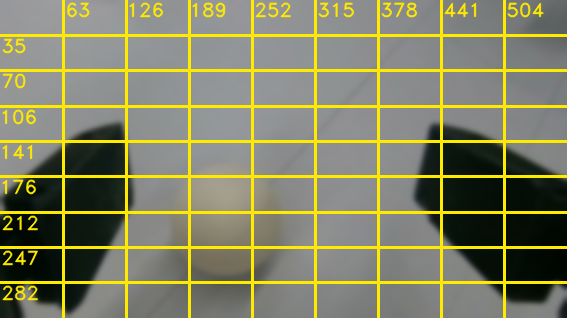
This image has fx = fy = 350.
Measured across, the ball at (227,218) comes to 37 mm.
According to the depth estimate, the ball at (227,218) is 111 mm from the camera.
